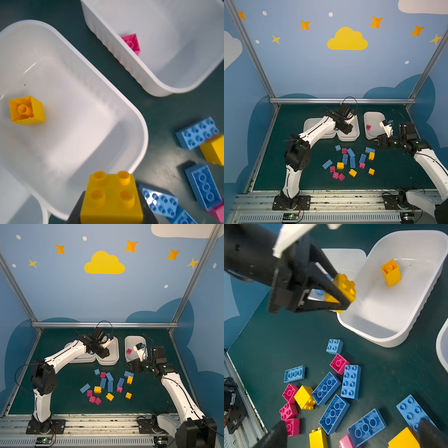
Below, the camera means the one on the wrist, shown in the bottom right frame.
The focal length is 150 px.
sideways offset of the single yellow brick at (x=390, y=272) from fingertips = Right: 9.9 cm
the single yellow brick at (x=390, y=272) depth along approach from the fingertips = 30.5 cm
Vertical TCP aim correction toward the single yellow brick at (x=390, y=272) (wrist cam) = Up
